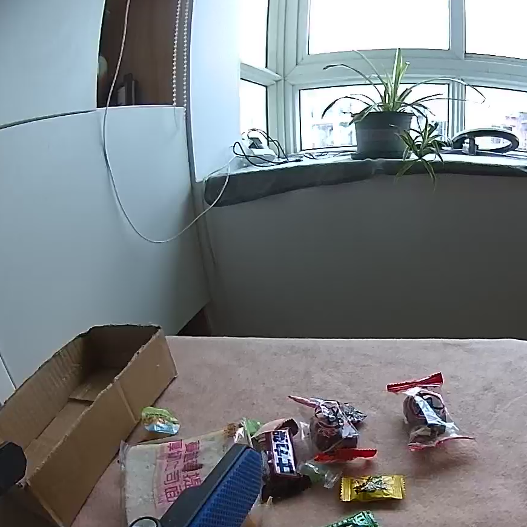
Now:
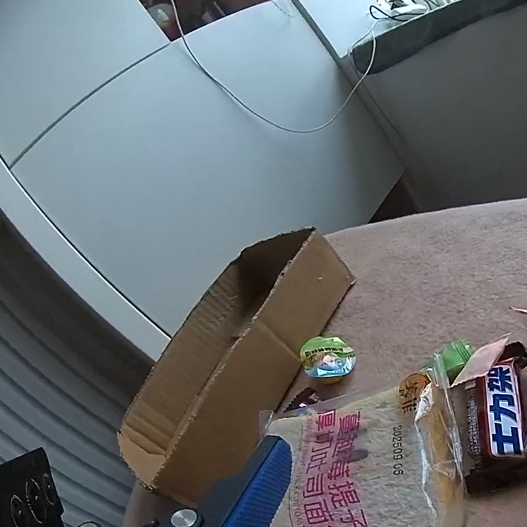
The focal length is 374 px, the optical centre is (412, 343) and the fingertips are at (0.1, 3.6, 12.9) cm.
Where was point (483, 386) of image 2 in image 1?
[270, 438]
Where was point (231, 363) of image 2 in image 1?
[98, 408]
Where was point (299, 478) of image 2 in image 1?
[157, 481]
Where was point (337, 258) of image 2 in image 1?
[169, 355]
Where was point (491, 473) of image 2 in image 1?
[276, 487]
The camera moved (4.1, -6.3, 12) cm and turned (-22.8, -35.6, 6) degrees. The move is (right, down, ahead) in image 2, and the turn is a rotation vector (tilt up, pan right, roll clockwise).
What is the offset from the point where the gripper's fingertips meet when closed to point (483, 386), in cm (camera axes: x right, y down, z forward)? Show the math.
Same point in image 1: (270, 438)
Lens distortion: too large to triangulate
Depth by eye ≈ 18.5 cm
Right of the camera = (x - centre x) * depth / focal length = (483 - 412) * 18.5 / 374 = 3.5 cm
Down from the camera = (y - centre y) * depth / focal length = (386 - 343) * 18.5 / 374 = 2.1 cm
Offset = (right, down, depth) - fingertips = (3.5, 2.1, 18.5) - (0.1, 3.6, 12.9) = (3.4, -1.5, 5.6) cm
Would closing now pinch that exact spot? no
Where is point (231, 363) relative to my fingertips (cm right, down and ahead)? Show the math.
Same point in image 1: (98, 408)
Lens distortion: too large to triangulate
Depth by eye ≈ 23.8 cm
Right of the camera ≈ -12.6 cm
Down from the camera ≈ 1.3 cm
Offset = (right, down, depth) - fingertips = (-12.6, 1.3, 23.8) - (0.1, 3.6, 12.9) = (-12.7, -2.3, 10.9) cm
Would closing now pinch that exact spot? no
